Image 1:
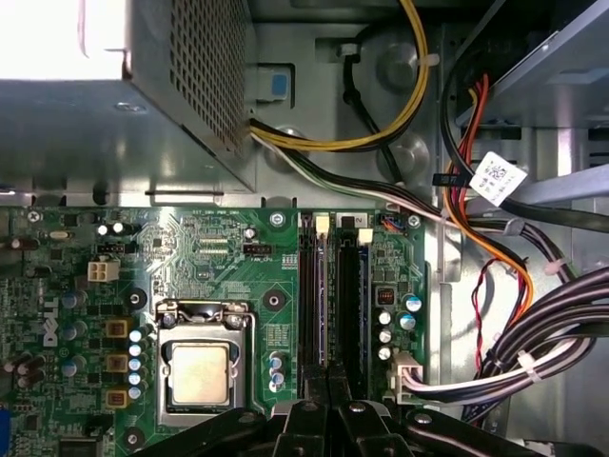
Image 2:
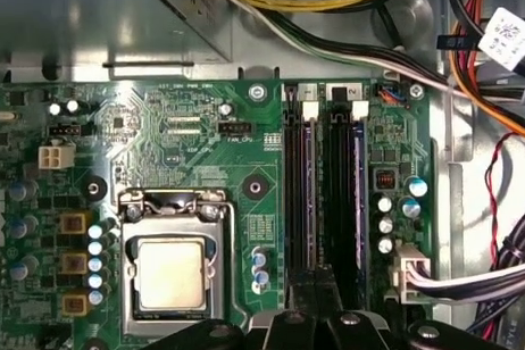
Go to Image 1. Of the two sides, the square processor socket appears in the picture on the left.
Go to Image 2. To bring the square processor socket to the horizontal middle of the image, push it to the right.
